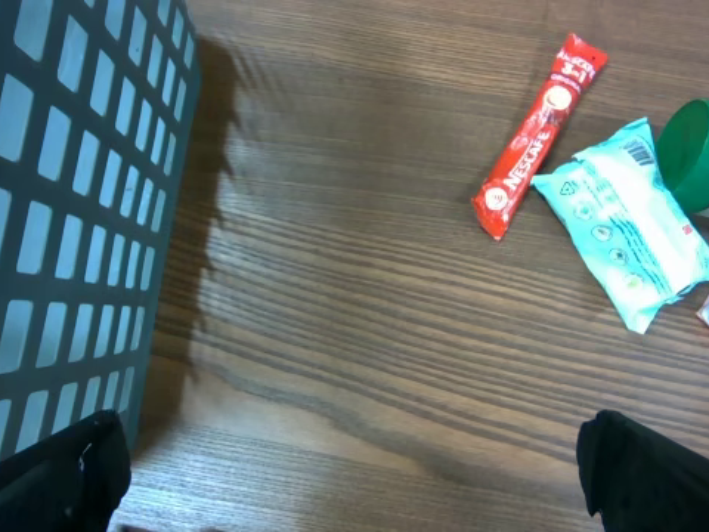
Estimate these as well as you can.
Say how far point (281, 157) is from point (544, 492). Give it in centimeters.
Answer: 29.1
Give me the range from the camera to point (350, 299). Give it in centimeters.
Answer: 33.3
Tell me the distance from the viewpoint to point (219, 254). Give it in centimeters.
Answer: 34.3
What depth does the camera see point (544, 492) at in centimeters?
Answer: 31.0
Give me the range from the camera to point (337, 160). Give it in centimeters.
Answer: 34.6
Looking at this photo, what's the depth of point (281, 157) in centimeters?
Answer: 34.9
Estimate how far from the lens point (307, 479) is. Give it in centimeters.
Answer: 32.1
